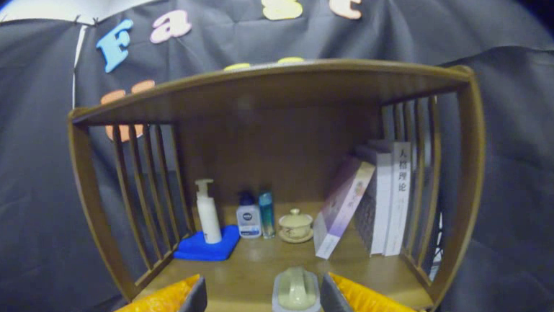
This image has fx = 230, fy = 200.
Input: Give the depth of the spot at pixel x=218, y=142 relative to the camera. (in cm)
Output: 59.2 centimetres
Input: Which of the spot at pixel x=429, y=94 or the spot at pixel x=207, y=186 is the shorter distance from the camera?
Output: the spot at pixel x=429, y=94
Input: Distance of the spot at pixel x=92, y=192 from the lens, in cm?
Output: 28.2 centimetres
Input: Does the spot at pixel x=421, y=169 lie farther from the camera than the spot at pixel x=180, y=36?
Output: no
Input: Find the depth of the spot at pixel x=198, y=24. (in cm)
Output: 90.1 centimetres
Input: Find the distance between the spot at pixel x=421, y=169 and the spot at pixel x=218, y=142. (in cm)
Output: 47.4 centimetres
